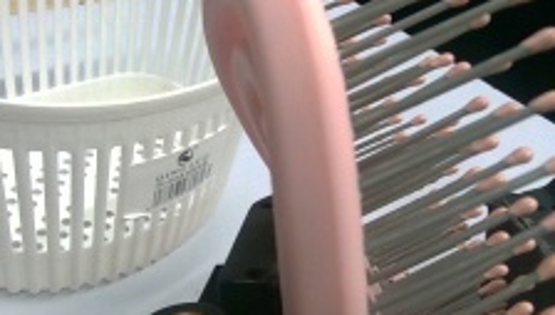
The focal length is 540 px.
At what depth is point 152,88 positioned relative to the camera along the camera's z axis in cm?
31.9

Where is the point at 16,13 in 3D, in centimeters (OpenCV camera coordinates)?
(-11.3, -6.2, 25.8)

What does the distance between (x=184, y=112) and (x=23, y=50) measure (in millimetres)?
115

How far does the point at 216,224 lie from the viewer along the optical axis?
11.49 inches

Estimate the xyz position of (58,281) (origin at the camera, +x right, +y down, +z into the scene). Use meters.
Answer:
(-0.089, 0.051, 0.230)

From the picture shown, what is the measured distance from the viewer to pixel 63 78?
29.7 cm

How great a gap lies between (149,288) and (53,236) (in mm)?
56

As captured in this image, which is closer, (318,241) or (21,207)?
(318,241)

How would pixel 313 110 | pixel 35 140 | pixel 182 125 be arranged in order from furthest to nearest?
pixel 182 125 > pixel 35 140 > pixel 313 110

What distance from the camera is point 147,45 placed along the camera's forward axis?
1.021 ft

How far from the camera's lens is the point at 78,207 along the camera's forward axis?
205 mm

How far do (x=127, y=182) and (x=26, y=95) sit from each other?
0.367 feet

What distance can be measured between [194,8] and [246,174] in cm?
9.7

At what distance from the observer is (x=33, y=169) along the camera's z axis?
0.656 feet

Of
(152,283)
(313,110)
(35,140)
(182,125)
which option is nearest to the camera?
(313,110)

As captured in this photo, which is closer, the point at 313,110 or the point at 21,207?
the point at 313,110

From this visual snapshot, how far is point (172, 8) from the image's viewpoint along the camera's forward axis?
0.299 m

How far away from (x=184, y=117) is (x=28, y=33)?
0.369 ft

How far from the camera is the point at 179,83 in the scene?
0.319 metres

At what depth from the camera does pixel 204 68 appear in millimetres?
306

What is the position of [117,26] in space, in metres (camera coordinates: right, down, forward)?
(-0.081, -0.067, 0.297)

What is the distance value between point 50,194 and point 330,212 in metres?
0.165

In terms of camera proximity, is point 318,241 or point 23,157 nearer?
point 318,241
